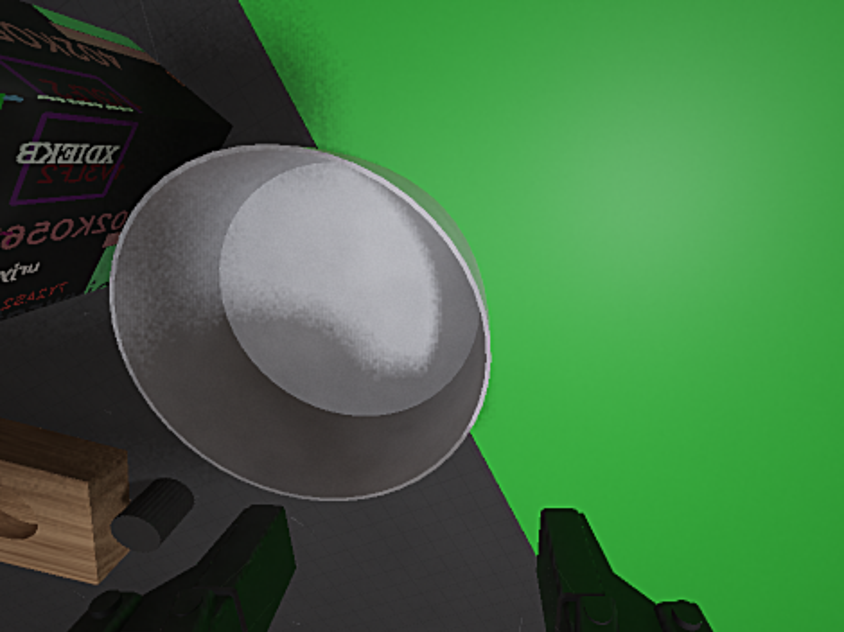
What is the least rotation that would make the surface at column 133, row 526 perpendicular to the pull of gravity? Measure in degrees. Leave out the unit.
1

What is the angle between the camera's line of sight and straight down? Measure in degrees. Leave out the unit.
21

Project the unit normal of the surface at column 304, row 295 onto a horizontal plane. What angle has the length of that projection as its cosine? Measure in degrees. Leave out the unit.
90

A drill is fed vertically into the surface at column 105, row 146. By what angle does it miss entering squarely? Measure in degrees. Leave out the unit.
90

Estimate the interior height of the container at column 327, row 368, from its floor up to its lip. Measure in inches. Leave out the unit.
1.8

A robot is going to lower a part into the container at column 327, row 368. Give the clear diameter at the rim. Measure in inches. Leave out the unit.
4.1

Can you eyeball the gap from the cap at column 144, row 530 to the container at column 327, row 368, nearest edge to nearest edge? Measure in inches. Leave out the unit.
3.1

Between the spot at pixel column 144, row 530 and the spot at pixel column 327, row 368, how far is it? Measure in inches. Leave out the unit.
4.4

